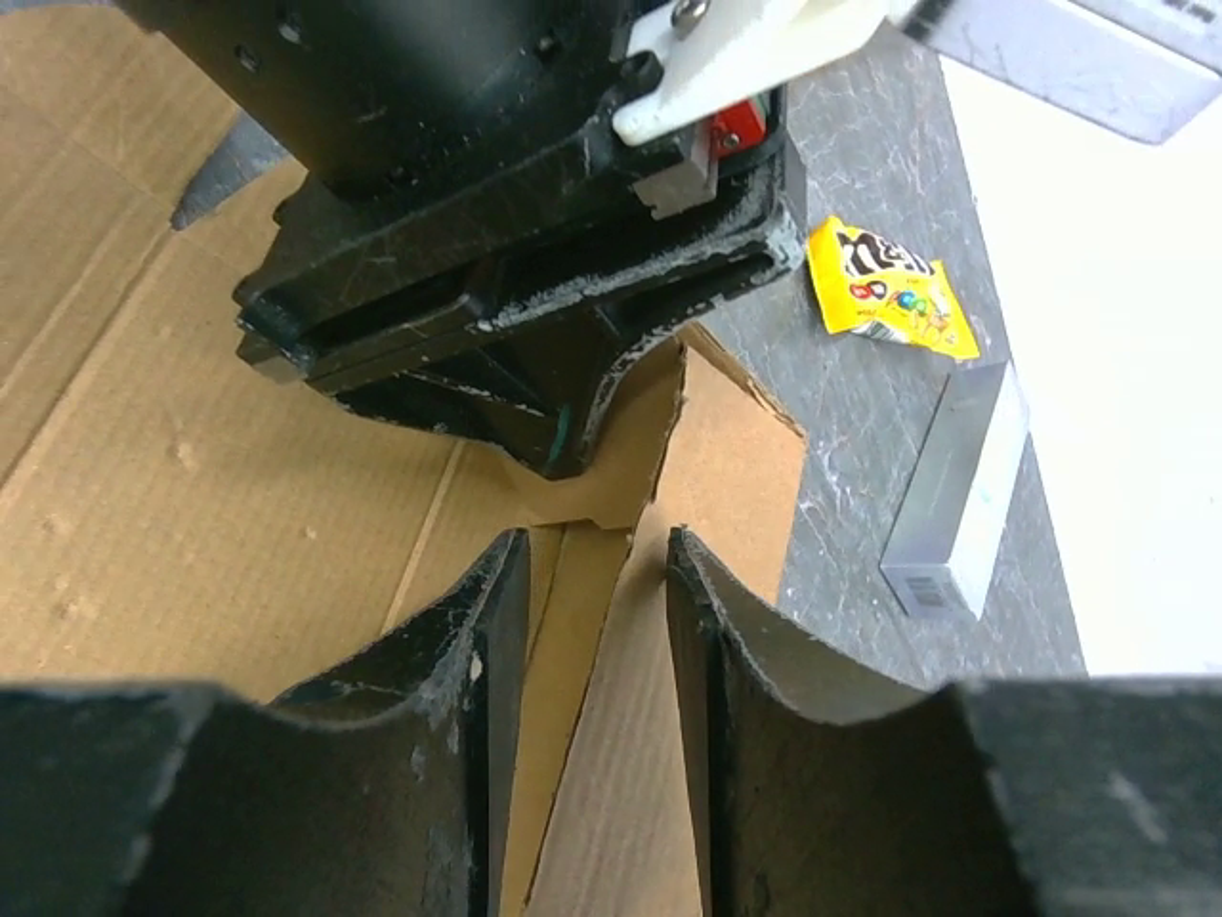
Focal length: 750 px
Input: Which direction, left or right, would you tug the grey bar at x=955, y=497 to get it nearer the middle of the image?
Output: left
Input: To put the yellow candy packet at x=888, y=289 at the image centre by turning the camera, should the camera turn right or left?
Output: right
